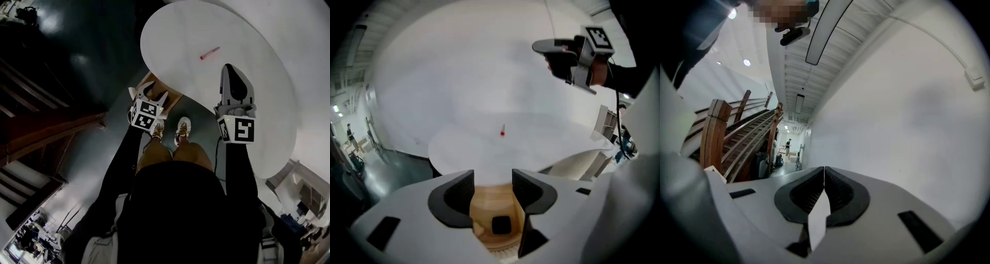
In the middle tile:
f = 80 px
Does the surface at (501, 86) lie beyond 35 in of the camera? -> nope
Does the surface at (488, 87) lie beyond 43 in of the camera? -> nope
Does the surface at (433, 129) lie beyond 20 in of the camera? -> yep
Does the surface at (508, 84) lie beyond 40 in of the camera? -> nope
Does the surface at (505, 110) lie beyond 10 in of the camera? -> yep
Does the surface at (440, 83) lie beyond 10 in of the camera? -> yep
